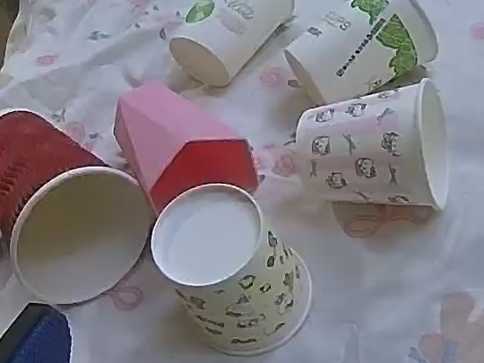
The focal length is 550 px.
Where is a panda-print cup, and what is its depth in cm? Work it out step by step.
Position in the image: (379, 147)
Edge pixels: (371, 95), (371, 203)
Span in pixels = 203 - 95 = 108 px
Physical span ~ 5.6 cm
Distance from the camera = focal length * physical span / span in pixels = 550 * 5.6 / 108 = 28.5 cm
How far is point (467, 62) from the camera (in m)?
0.374
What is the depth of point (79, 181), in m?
0.271
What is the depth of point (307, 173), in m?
0.294
